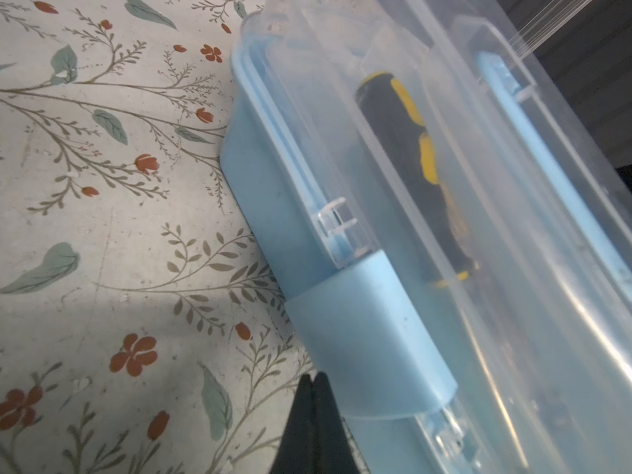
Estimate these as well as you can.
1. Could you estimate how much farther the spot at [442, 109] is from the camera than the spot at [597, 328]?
2.0 centimetres
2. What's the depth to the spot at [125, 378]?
11.1 centimetres
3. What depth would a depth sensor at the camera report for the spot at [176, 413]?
11.6 centimetres
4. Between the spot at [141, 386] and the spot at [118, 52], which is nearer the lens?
The spot at [141, 386]
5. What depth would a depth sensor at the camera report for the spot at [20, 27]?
14.1 centimetres
